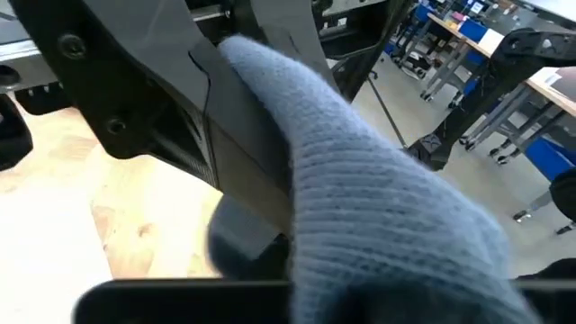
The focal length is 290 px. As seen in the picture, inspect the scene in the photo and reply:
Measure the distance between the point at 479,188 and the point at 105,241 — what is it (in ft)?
10.932

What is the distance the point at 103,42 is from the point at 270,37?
0.039 meters

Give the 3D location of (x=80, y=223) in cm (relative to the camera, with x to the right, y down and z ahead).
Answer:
(-27.6, 7.7, 37.9)

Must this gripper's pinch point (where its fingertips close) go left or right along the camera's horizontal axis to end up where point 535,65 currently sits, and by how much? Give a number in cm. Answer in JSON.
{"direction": "right", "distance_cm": 40.5}

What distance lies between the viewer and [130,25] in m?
0.058

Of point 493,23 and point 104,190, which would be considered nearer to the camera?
point 104,190

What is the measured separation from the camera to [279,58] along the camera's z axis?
0.064m

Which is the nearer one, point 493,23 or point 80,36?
point 80,36

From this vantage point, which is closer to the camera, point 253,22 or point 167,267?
point 253,22

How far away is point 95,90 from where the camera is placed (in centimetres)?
7.4

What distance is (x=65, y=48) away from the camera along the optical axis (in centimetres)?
6.5

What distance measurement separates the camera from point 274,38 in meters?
0.070

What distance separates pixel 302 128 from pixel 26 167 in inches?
20.22

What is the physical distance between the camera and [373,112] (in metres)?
3.451

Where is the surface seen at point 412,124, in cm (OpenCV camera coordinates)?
(151.6, -50.0, 359.8)

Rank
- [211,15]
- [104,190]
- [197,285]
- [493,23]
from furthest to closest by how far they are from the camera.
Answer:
[493,23] > [104,190] > [211,15] > [197,285]

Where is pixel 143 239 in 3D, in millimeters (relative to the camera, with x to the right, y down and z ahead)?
(-201, 103, 397)

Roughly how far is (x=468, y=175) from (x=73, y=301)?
3.467 meters

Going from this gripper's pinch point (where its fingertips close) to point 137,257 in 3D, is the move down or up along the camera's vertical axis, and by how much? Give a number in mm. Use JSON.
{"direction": "down", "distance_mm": 102}

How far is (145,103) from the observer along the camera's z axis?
8.2cm

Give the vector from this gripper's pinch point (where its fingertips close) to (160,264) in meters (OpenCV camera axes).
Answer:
(-0.181, 0.112, 0.272)

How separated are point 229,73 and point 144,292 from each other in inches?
1.73

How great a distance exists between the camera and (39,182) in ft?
1.307

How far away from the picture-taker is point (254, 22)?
7.3 cm

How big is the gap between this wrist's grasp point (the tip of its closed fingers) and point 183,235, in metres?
0.366

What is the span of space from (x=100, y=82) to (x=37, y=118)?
1.795ft

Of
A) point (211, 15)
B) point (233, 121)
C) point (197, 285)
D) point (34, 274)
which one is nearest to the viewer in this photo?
point (197, 285)
